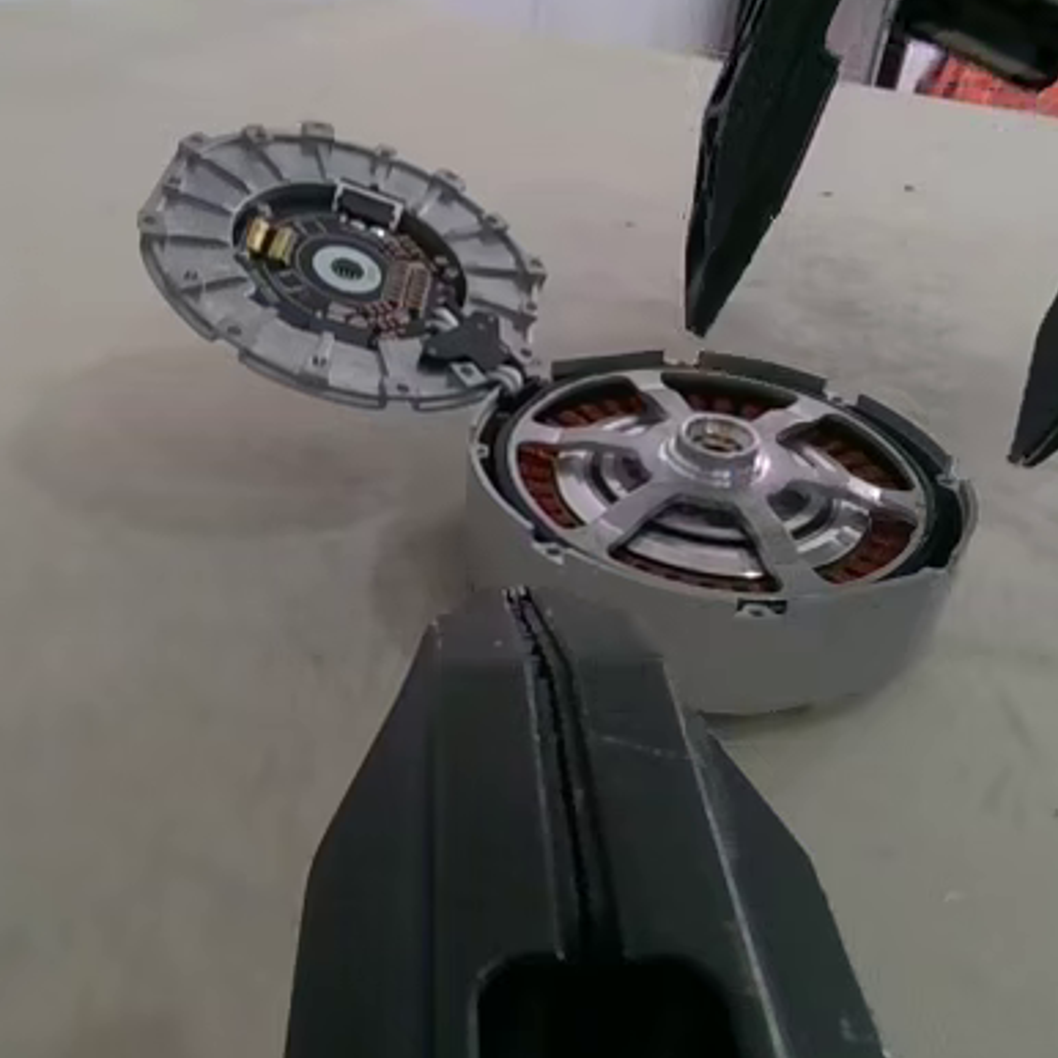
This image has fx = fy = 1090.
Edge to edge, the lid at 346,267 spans 8 cm.
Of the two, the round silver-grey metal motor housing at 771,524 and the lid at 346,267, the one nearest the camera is the round silver-grey metal motor housing.
